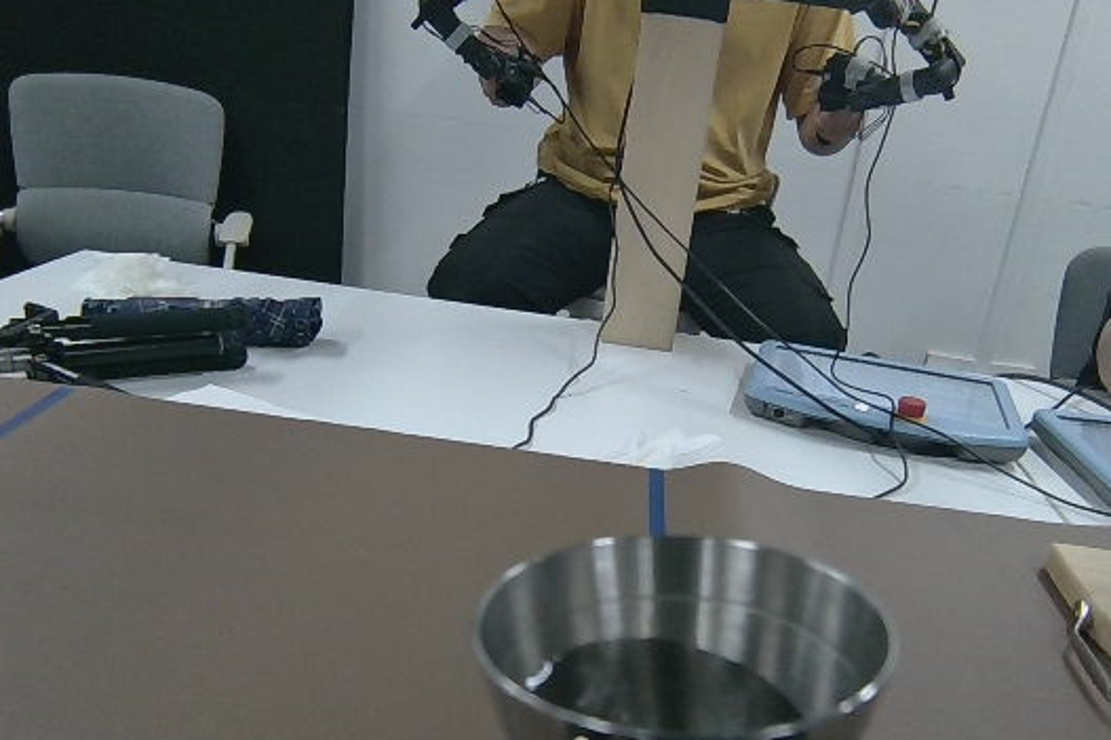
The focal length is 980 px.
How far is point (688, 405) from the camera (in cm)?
108.2
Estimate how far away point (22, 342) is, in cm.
88.1
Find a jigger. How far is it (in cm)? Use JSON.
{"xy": [686, 682], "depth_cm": 14.0}
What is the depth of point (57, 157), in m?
2.135
